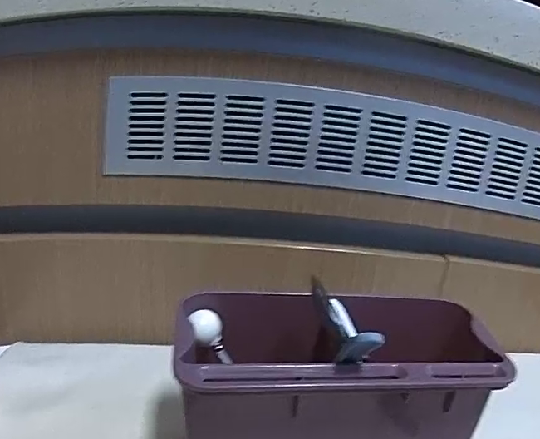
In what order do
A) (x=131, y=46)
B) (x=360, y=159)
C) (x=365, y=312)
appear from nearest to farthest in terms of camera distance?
(x=365, y=312) < (x=131, y=46) < (x=360, y=159)

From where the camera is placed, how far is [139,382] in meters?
0.382

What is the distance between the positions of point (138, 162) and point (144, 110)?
42 mm

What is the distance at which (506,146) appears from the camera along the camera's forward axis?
0.406 meters

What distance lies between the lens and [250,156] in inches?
15.95

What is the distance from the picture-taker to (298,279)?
1.449 feet

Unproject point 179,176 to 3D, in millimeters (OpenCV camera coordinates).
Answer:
(-72, -36, 408)

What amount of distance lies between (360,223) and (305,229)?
1.85 inches

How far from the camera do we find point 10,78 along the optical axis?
373mm

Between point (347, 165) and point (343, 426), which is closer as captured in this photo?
point (343, 426)

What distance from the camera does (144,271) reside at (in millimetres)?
433

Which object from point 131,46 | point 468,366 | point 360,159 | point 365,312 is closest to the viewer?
point 468,366

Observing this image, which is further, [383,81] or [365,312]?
[383,81]

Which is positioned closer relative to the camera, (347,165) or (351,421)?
(351,421)

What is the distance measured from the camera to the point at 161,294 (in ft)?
1.444

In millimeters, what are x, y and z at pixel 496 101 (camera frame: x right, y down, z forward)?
(182, -109, 395)

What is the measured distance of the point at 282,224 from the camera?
0.435 meters

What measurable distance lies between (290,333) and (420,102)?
21.3cm

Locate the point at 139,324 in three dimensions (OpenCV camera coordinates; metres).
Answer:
(-0.119, 0.090, 0.447)

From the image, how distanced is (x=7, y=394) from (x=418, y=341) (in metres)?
0.312

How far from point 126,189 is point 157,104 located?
2.85 inches

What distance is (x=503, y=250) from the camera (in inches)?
17.66

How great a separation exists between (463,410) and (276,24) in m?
0.304
